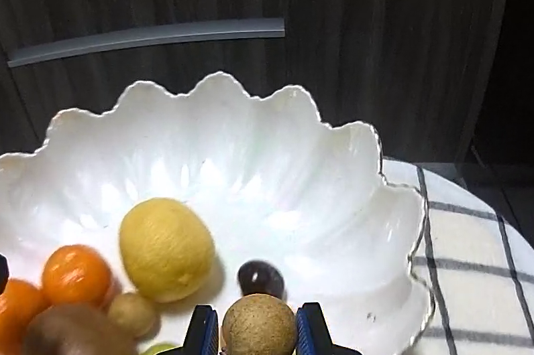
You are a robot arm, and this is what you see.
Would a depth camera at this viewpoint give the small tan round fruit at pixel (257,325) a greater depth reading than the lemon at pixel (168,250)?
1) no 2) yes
1
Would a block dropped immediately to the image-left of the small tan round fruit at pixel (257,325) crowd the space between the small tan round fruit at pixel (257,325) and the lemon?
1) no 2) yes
2
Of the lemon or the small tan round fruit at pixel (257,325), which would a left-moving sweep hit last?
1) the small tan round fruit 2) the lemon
2
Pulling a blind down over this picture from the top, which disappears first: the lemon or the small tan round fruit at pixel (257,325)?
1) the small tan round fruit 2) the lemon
2
